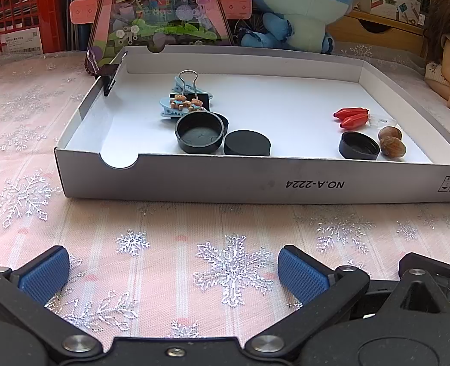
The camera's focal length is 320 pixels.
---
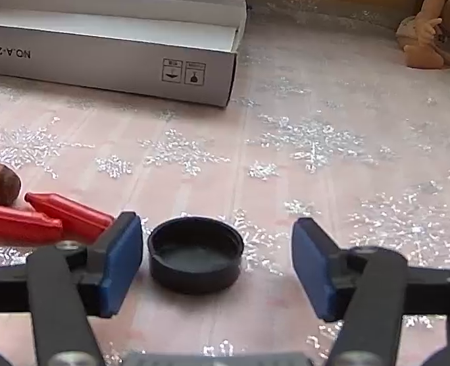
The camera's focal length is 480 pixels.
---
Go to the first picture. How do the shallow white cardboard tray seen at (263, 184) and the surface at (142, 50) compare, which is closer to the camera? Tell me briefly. The nearer one is the shallow white cardboard tray seen at (263, 184).
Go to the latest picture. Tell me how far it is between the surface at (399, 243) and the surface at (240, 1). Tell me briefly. Best guess: 36.0 cm.
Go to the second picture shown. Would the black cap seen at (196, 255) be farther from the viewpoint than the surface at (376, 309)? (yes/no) yes
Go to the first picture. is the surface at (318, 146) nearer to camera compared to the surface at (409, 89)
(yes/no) yes
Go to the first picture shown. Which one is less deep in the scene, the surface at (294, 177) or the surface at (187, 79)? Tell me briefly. Should be the surface at (294, 177).
